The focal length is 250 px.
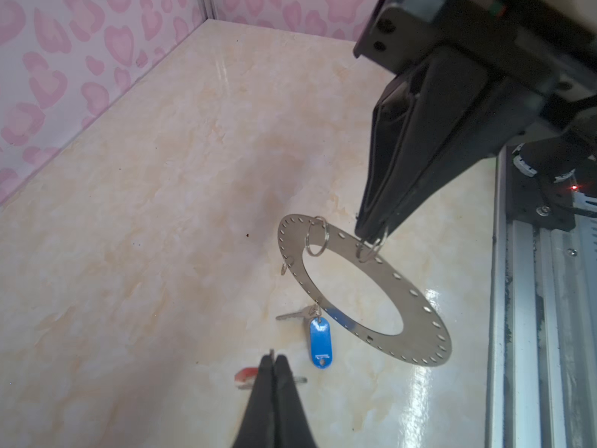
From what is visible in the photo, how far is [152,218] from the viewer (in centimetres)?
36.2

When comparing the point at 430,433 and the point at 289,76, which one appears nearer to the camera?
the point at 430,433

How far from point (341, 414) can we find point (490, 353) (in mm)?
171

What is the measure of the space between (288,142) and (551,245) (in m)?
0.38

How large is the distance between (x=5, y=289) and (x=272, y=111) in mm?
482

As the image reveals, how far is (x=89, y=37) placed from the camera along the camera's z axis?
0.45 m

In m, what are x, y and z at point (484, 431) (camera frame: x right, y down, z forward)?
(0.172, 0.181, 0.257)

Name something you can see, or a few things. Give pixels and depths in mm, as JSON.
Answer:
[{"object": "blue-tag key", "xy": [320, 343], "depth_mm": 272}]

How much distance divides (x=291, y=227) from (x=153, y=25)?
682 millimetres

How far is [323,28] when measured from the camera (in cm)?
65.7

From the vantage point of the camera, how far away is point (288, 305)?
0.30 meters

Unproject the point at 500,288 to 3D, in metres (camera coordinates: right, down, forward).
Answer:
(0.234, 0.071, 0.324)

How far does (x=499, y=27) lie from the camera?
0.333 feet

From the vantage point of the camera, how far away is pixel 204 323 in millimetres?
292

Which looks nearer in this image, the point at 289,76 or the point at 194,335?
the point at 194,335

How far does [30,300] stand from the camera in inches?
11.69

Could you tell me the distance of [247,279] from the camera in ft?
1.05

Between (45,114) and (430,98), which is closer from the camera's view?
(430,98)
